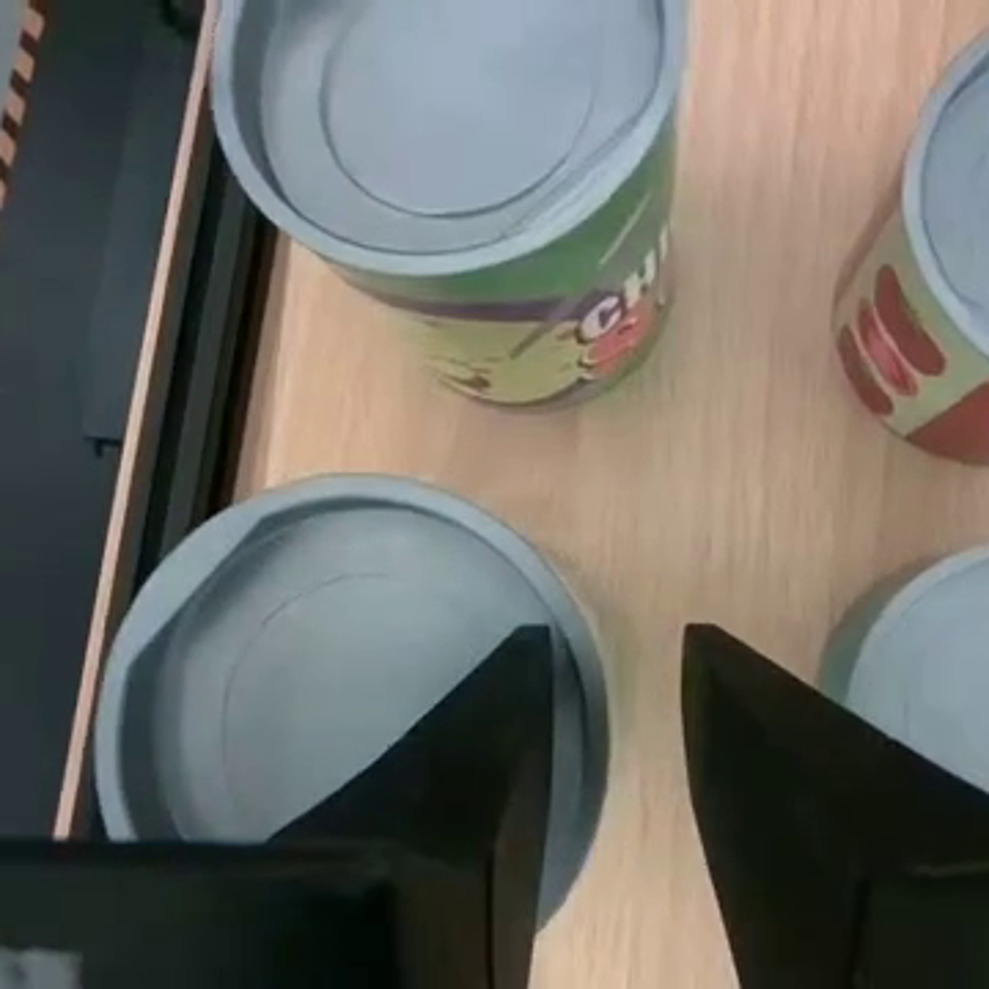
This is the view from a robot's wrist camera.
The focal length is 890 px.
In this image, should the gripper shift left or right to narrow the gap between itself and the green can near (454, 179)? Return JSON. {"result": "left"}
Which vertical image direction should the gripper follow to keep its distance from the green can near (454, 179)? Return JSON. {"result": "down"}
